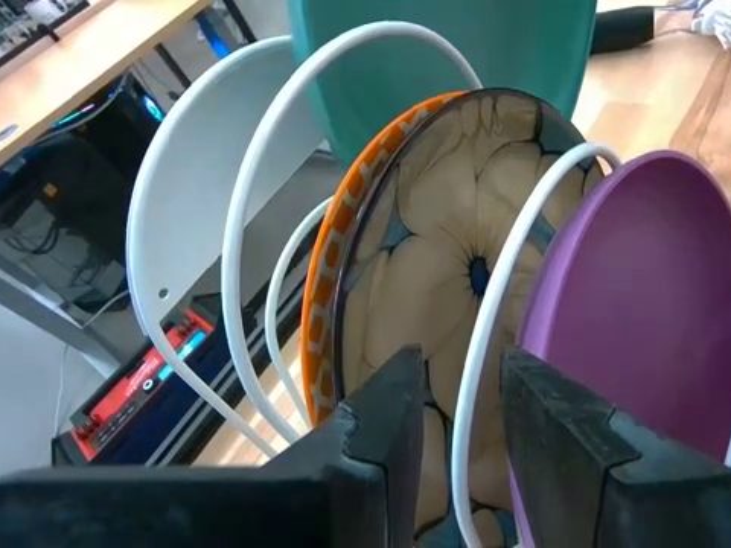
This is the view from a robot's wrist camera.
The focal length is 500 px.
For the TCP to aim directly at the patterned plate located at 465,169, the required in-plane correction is 0.011 meters right and 0.026 meters up.
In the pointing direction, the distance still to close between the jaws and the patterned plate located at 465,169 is 0.124 meters.
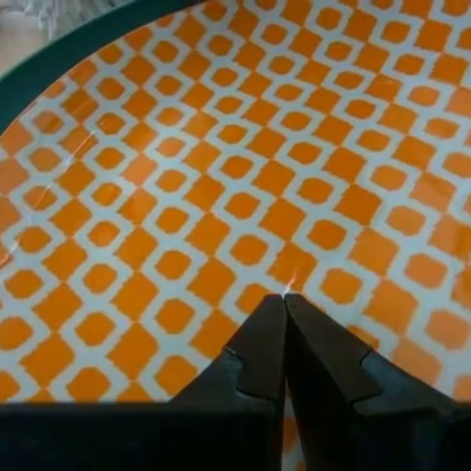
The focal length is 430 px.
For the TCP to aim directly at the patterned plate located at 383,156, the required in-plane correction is 0.037 meters right and 0.033 meters up.
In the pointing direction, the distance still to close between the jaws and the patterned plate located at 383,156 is 0.050 meters.
